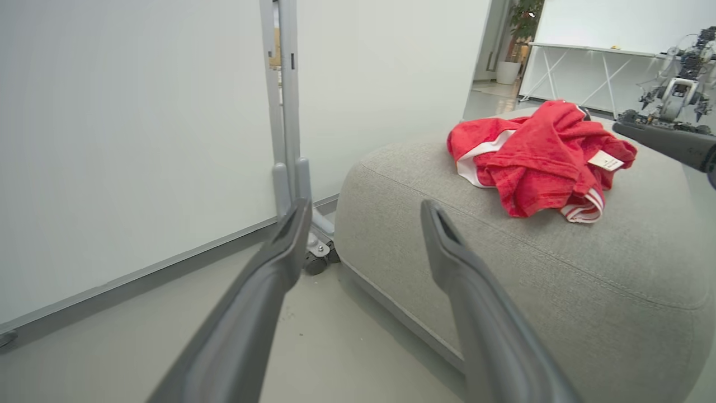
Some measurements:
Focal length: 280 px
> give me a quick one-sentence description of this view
A gripper's two dark fingers point toward a grey upholstered seat with a crumpled red and white garment on it, next to white panels on a grey floor.
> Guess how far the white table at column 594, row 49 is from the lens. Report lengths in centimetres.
Estimated at 277.2 cm.
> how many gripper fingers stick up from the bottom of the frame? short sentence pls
There are two gripper fingers.
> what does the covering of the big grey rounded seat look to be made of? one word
Fabric
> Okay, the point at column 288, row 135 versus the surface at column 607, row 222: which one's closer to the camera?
Looks like the surface at column 607, row 222.
